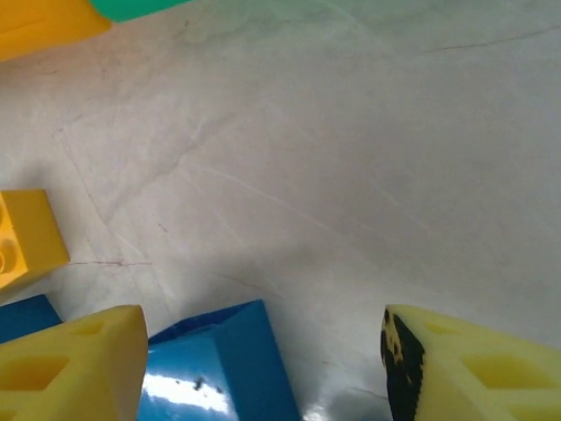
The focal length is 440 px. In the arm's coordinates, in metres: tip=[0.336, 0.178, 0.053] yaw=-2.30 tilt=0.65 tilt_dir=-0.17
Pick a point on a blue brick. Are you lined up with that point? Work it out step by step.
Blue brick: pixel (206, 373)
Going straight down, the gripper lands at: (314, 290)
Error right in the image: about -0.019 m
Error up in the image: about -0.015 m
Image right, in the arm's axes = (cos(yaw), sin(yaw)) = (cos(-2.30), sin(-2.30)) = (-0.666, -0.746)
Image up, in the arm's axes = (-sin(yaw), cos(yaw)) = (0.746, -0.666)
Move = error right * image right + error up * image up = -0.019 * (-0.666, -0.746) + (-0.015) * (0.746, -0.666) = (0.001, 0.024) m
Goal = tip + move = (0.336, 0.178) + (0.001, 0.024) = (0.337, 0.202) m
Length of the move = sqrt(0.001^2 + 0.024^2) = 0.024 m
Lined up (within 0.02 m)? 0.024 >= 0.02, so no
